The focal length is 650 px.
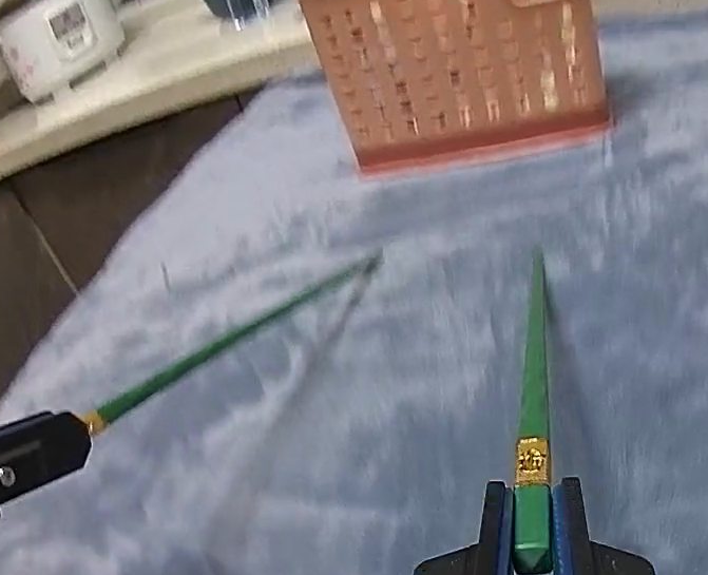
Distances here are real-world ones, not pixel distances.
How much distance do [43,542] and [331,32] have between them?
0.347 m

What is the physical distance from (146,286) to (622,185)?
0.328 m

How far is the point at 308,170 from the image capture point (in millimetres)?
520

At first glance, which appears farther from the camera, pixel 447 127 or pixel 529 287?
pixel 447 127

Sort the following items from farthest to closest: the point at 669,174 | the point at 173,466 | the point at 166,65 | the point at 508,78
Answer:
the point at 166,65, the point at 508,78, the point at 669,174, the point at 173,466

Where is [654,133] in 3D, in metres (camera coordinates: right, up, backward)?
(0.184, 0.101, -0.374)

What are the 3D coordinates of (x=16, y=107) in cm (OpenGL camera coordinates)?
(-75.2, 38.7, -124.5)

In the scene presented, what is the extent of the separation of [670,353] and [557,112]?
8.53 inches

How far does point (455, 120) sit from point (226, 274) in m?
0.180

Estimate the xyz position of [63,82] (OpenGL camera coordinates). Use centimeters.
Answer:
(-58.2, 39.1, -114.0)

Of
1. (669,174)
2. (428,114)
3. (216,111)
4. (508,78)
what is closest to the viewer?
(669,174)

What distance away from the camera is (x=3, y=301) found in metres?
1.000

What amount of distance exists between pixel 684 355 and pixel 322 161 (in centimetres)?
35.2

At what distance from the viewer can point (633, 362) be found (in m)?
0.244

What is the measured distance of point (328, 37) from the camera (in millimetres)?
417

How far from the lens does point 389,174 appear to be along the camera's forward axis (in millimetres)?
457

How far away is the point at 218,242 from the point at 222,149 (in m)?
0.218

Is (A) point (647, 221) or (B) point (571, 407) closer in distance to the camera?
(B) point (571, 407)

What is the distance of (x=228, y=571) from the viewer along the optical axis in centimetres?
24.3

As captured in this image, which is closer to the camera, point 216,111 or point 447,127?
point 447,127

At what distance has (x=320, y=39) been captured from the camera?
0.422 meters

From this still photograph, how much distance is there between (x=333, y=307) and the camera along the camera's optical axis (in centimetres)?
34.9

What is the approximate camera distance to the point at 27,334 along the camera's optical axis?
41.20 inches
